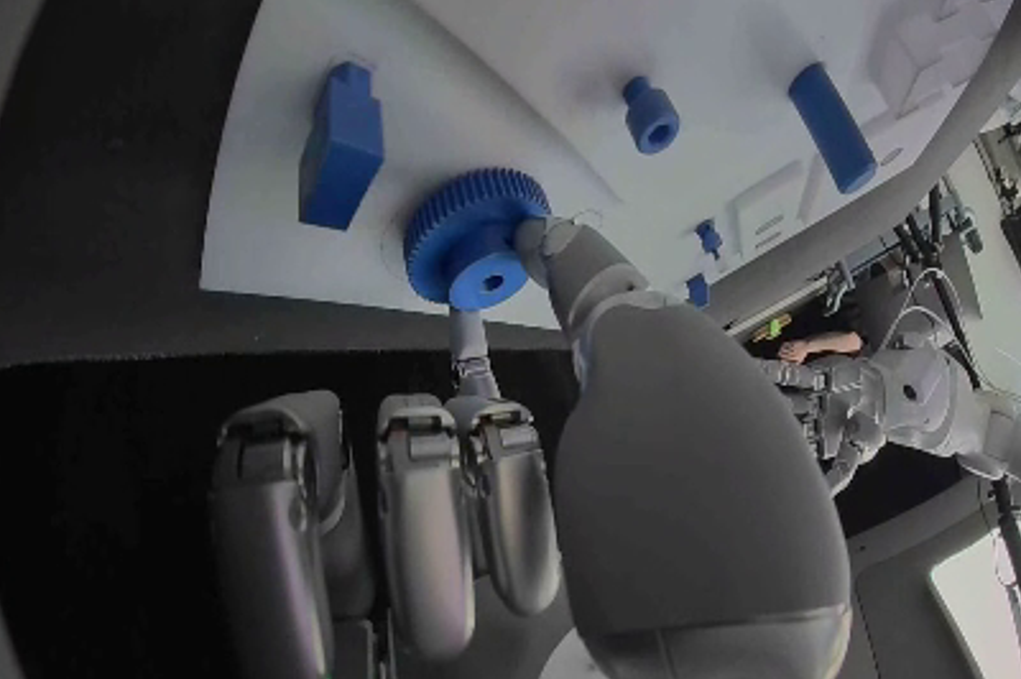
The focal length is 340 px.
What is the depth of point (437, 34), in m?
0.063
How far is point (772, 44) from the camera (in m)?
0.076
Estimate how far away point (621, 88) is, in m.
0.080
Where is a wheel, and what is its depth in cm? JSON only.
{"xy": [478, 233], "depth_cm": 11.9}
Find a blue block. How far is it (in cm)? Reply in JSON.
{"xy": [343, 146], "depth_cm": 5.2}
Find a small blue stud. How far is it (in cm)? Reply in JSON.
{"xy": [652, 116], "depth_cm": 7.5}
